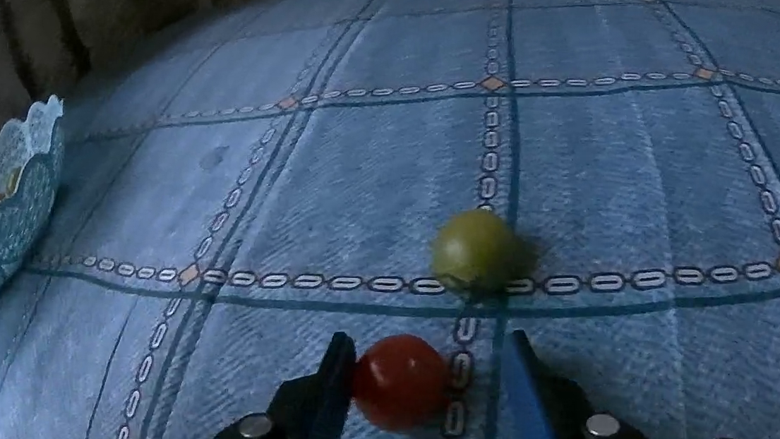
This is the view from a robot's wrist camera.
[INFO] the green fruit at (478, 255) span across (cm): 3
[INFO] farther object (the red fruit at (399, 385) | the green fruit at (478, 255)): green fruit
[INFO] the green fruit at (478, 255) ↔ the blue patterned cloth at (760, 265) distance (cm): 11
